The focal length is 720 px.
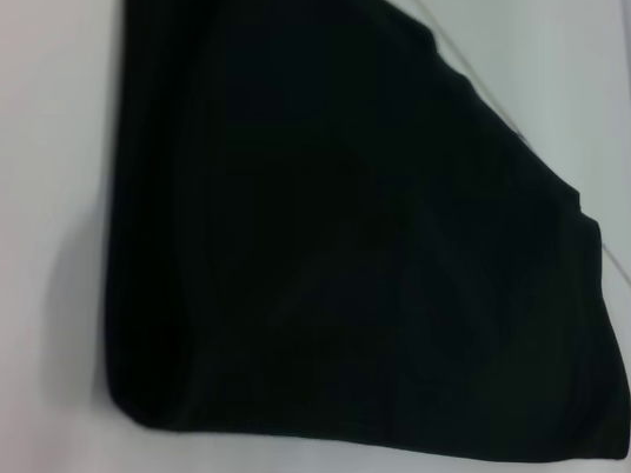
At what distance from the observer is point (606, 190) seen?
2.580ft

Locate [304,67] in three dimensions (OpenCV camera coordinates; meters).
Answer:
(-0.004, -0.066, 0.279)

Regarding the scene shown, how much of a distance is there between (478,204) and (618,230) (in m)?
0.456

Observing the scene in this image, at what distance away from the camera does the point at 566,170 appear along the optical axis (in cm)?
65.9

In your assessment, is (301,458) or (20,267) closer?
(20,267)

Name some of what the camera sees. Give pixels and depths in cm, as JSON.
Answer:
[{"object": "shirt", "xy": [359, 244], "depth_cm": 29.9}]

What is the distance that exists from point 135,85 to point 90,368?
85 mm

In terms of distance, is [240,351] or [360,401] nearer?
[240,351]

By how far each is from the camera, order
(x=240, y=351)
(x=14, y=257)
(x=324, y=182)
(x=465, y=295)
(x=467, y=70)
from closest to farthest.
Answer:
(x=14, y=257), (x=240, y=351), (x=324, y=182), (x=465, y=295), (x=467, y=70)

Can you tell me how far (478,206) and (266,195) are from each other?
20.9cm

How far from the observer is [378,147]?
1.061 ft

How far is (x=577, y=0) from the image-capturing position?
80.2 centimetres

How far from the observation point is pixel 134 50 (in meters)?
0.219

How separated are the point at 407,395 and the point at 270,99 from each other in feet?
0.485

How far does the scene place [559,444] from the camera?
50.2 centimetres

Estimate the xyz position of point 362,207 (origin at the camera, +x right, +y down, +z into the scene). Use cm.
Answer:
(2.0, -1.2, 30.4)

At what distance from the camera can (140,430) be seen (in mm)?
204

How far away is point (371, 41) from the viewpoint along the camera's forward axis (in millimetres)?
327
